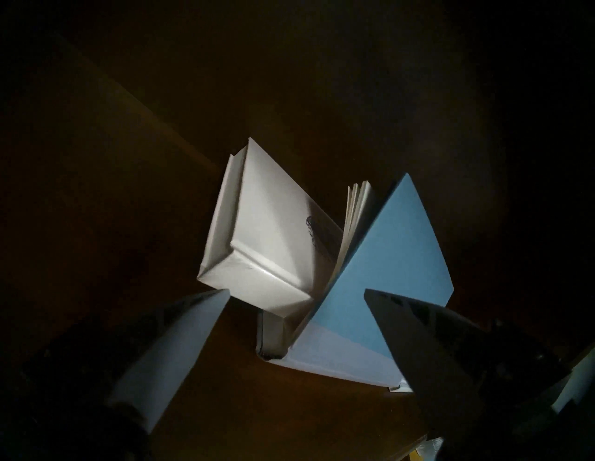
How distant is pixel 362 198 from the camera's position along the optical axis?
18.2 centimetres

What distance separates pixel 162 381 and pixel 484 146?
1.229 feet

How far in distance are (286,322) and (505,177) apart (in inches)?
14.69

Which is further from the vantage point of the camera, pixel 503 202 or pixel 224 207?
pixel 503 202

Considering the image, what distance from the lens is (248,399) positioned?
133 mm

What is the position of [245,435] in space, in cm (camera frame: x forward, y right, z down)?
(11.7, -3.1, 12.2)

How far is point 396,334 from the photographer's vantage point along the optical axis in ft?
0.30

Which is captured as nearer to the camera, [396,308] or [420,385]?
[420,385]

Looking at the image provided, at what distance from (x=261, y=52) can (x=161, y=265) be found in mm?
187

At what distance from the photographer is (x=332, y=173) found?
0.27 metres

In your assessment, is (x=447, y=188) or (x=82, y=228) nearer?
(x=82, y=228)

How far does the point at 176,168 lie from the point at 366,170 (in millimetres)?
207

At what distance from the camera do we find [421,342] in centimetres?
7.4

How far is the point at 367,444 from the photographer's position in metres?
0.20

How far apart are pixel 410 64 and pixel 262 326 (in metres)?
0.27

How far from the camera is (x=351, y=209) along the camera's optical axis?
0.18 meters

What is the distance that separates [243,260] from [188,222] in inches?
3.04

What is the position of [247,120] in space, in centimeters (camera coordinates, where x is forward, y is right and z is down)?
(21.5, -4.9, -11.0)

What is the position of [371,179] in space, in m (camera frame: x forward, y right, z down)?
(0.277, 0.094, -0.065)

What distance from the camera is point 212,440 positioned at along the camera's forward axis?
100 millimetres

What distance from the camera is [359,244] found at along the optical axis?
158mm

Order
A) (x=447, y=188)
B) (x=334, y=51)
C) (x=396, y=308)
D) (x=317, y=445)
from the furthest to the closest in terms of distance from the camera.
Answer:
(x=447, y=188) > (x=334, y=51) > (x=317, y=445) > (x=396, y=308)

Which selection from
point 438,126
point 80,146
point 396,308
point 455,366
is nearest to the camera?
point 455,366
